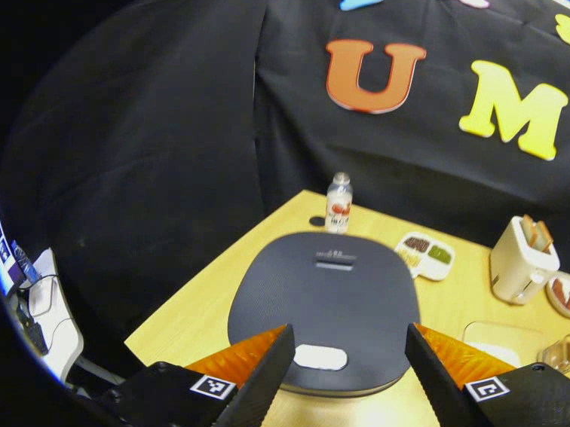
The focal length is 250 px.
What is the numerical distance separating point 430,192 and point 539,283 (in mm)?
463

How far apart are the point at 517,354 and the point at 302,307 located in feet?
1.420

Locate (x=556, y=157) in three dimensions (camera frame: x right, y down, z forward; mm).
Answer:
(758, -226, 341)

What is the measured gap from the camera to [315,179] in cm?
88.4

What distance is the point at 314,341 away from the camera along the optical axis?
0.612ft

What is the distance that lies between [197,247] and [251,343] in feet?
2.947

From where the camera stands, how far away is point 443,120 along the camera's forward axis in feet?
1.766

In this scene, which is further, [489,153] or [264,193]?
[264,193]

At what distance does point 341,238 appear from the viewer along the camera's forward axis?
12.74 inches

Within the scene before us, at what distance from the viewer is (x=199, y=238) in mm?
935

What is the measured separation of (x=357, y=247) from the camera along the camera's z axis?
301 millimetres

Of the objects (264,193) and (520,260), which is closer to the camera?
(520,260)

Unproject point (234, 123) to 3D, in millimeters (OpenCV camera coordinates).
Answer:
(-201, -364, 808)

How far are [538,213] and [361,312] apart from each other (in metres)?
0.757

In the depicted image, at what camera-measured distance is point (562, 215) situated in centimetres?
37.2

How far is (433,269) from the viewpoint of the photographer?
459mm

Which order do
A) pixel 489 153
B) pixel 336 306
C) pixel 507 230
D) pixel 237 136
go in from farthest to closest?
pixel 237 136, pixel 489 153, pixel 507 230, pixel 336 306

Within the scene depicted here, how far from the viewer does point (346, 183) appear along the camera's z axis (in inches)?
20.89

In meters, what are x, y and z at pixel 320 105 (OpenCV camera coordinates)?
(0.093, -0.412, 0.728)

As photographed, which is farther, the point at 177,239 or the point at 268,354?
the point at 177,239

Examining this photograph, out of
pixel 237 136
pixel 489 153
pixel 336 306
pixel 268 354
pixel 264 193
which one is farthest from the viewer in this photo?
pixel 264 193

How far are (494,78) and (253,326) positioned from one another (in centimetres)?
83.5

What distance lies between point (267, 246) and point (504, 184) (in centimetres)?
70.9
